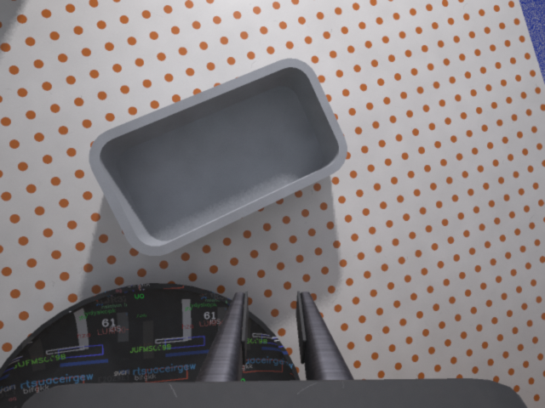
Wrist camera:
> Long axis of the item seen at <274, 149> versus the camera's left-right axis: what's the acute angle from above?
about 26 deg
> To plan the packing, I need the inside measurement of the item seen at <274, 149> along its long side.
about 16.2 centimetres
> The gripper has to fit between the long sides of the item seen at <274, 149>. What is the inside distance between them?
about 8.1 centimetres
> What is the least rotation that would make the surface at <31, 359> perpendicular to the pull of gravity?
about 25 deg
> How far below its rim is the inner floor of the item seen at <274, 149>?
about 3.7 centimetres
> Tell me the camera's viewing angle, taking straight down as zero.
about 10 deg
